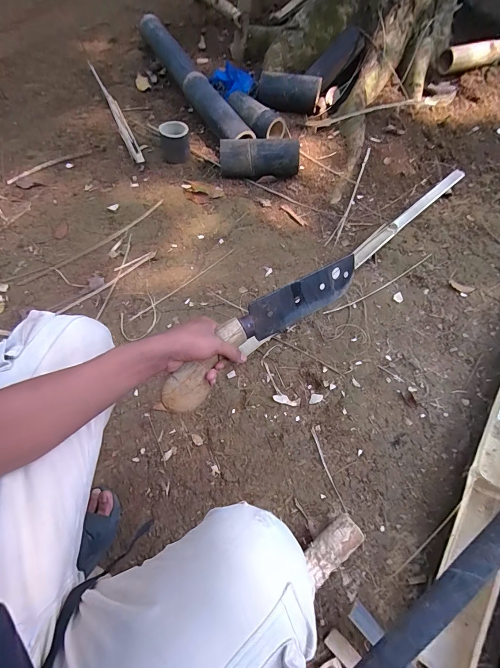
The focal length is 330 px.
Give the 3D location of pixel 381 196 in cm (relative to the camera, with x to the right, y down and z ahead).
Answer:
(40.6, -42.5, 101.3)

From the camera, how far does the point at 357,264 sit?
0.877 m

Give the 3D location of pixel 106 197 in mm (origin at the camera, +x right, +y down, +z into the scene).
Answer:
(-457, -435, 1044)

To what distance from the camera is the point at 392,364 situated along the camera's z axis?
76.8cm

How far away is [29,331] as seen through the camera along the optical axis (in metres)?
0.462

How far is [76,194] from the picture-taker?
1.065 m

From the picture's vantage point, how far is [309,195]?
3.427 ft

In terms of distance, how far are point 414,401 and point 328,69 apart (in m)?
1.199

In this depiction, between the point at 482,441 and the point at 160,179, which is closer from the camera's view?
the point at 482,441

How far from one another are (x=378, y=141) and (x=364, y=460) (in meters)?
0.985

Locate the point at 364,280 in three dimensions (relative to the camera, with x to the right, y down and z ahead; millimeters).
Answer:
(303, -142, 868)

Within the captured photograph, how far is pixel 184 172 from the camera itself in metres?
1.081

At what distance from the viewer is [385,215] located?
97.4cm

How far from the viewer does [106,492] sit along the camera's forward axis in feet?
2.146

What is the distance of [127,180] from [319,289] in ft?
2.808

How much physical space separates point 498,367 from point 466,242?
35.6 cm

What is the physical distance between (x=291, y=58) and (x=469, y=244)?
1.013 metres

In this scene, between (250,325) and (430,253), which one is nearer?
(250,325)

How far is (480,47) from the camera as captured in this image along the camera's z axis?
1110 mm

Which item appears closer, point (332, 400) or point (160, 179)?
point (332, 400)

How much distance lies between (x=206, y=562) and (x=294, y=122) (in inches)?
52.83

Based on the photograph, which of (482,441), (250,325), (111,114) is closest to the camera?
(250,325)

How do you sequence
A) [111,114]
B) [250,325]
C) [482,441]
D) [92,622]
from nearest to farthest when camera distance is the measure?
[92,622], [250,325], [482,441], [111,114]
